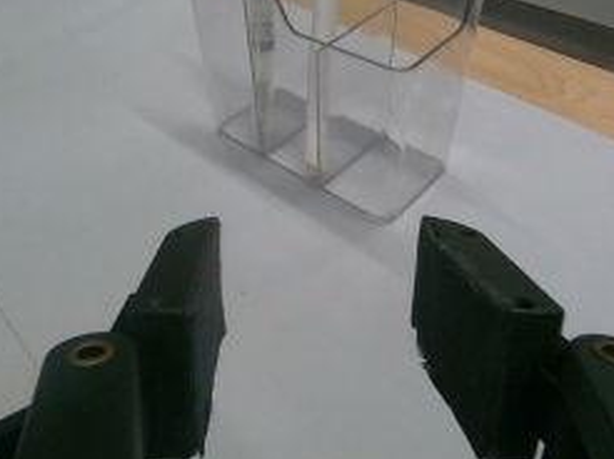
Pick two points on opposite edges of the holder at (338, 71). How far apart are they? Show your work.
True size ≈ 13.3 cm
Edges: (201, 42), (459, 100)
Apparent size = √((459 - 201)² + (100 - 42)²) = 264 px
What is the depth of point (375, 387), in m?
0.210
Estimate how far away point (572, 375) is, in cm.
6.7
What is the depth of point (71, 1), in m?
0.468
